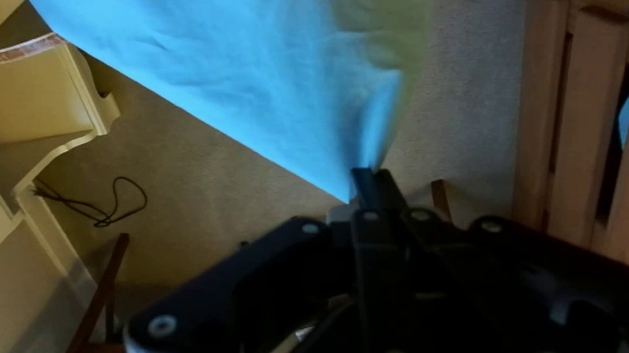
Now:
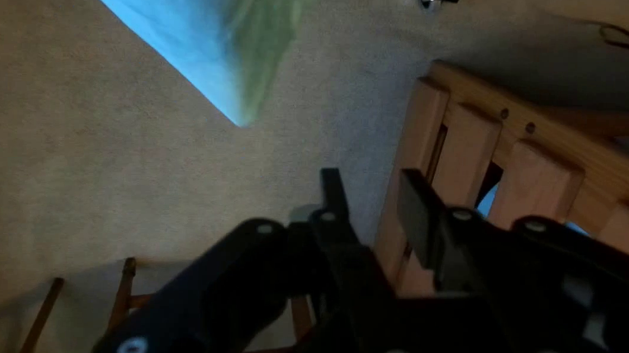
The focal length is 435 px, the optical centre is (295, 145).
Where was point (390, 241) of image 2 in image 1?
[532, 160]
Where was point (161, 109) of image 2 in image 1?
hidden
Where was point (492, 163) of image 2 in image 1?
[628, 64]
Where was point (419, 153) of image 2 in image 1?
[546, 69]
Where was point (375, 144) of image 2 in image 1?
[496, 69]
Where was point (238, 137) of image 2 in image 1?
hidden
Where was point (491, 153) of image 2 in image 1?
[625, 55]
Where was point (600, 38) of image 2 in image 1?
out of view
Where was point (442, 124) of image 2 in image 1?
[566, 32]
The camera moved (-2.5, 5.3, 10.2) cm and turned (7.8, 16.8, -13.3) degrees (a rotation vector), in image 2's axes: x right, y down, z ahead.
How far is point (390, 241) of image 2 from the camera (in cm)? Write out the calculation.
Match in image 1: (532, 160)
Lens distortion: small
Without the rotation = (532, 160) rotated by (-7.8, -16.8, 13.3) degrees = (374, 251)
Disparity in x = 374 - 390 = -16 px
Pixels from centre = 374 - 295 = 79 px
Depth = (focal length * move right - pixels from centre * move ahead) / disparity = (435 * (-2.5) - 79 * 10.2) / (-16) = (-1087.5 - 805.8) / (-16) = -1893.3 / (-16) = 118.3 cm
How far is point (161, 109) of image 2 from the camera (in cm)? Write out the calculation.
Match in image 1: hidden, so can't triangulate
Depth: about 104.1 cm
